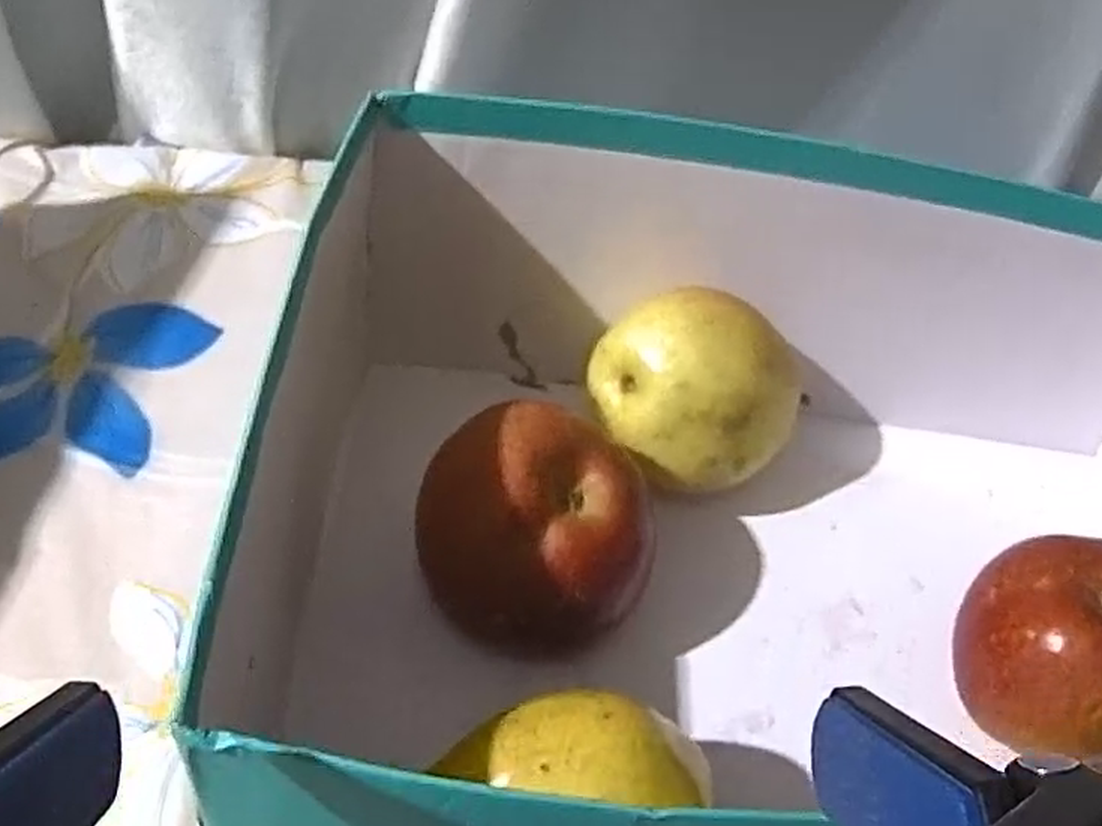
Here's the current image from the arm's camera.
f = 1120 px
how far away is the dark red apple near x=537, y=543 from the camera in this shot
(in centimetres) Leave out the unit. 28.2
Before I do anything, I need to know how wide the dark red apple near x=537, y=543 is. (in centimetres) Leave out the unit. 6.6
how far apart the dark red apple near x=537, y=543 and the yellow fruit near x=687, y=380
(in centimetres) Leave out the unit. 7.3
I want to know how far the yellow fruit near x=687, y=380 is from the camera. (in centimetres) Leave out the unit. 31.9
